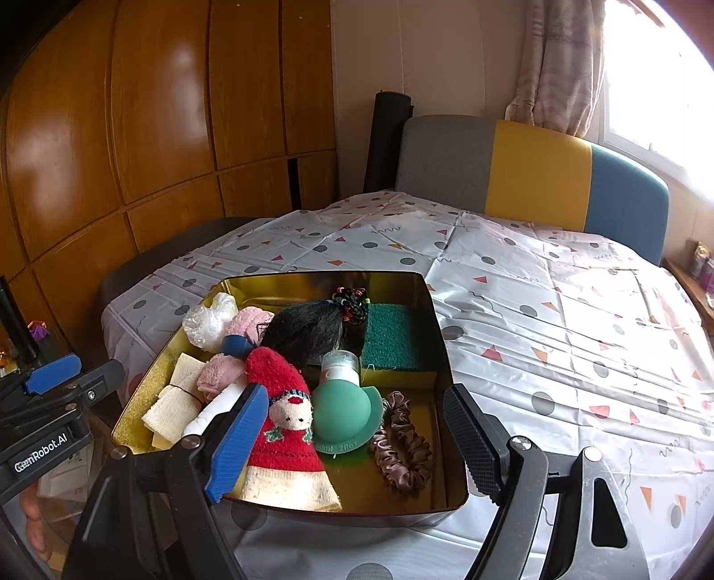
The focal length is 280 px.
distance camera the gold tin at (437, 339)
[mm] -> I'd estimate 240 mm.
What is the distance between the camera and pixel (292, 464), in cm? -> Close to 16.4 cm.
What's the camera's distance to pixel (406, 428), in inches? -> Estimated at 7.8 in.
